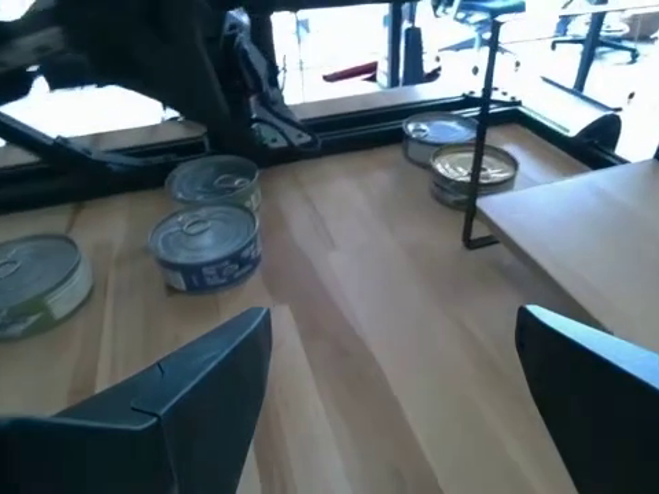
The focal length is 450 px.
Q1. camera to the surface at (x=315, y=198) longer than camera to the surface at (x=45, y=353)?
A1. Yes

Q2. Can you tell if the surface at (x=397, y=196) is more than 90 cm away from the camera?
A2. No

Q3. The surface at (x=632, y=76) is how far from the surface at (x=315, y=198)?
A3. 367.0 cm

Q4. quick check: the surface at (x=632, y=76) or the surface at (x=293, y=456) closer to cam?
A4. The surface at (x=293, y=456)

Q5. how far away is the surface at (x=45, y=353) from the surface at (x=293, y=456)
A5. 19.0 cm

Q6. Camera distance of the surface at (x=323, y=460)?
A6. 24.1 cm

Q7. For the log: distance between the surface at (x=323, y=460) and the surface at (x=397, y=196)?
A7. 27.7 cm

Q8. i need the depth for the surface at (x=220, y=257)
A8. 33.7 cm

